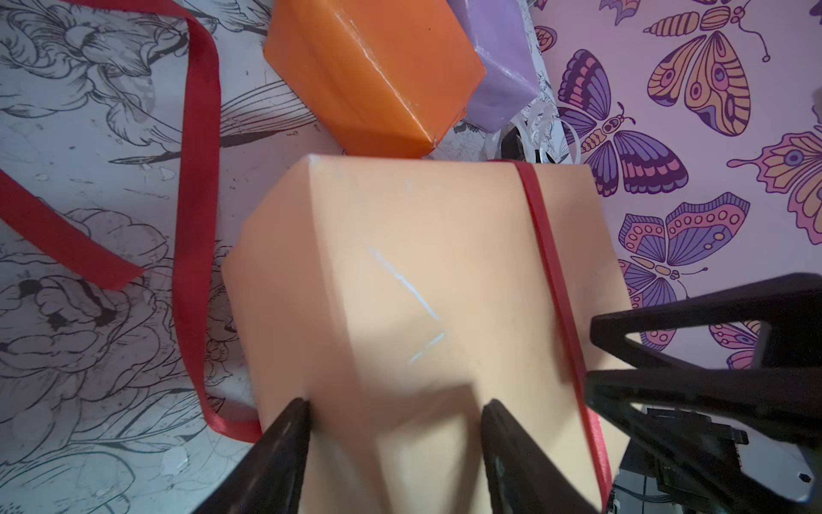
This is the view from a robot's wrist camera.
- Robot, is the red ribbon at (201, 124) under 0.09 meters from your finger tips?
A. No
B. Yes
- A. No
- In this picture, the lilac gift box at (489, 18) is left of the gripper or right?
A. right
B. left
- A. right
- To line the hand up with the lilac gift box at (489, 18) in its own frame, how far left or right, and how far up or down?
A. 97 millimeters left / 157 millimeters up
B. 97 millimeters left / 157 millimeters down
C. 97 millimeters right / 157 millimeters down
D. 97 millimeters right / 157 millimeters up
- D. 97 millimeters right / 157 millimeters up
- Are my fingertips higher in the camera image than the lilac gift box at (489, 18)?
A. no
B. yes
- A. no
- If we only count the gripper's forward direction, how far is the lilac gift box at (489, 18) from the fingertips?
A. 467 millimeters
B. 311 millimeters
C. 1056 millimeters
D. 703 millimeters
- B. 311 millimeters
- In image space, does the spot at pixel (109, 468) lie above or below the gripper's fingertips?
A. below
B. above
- A. below
